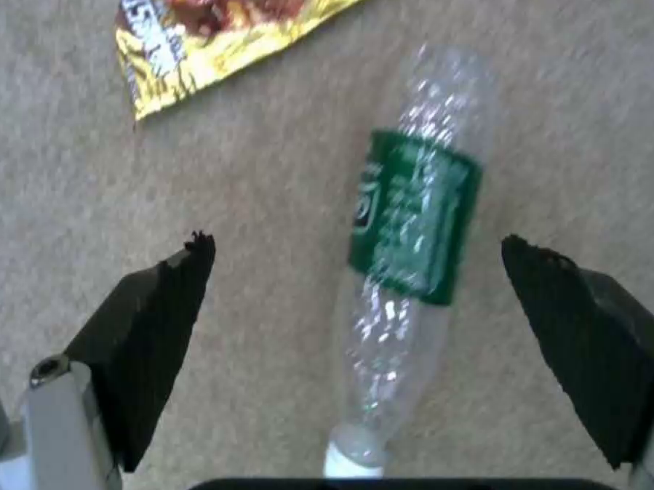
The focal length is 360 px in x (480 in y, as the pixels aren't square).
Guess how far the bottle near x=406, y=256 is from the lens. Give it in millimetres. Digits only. 164
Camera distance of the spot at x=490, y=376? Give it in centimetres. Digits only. 21.0
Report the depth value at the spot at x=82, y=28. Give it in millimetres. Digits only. 259
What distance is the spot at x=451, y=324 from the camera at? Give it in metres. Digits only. 0.213
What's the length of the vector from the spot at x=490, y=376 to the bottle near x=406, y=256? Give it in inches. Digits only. 3.7
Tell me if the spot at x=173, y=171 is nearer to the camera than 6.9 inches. nope
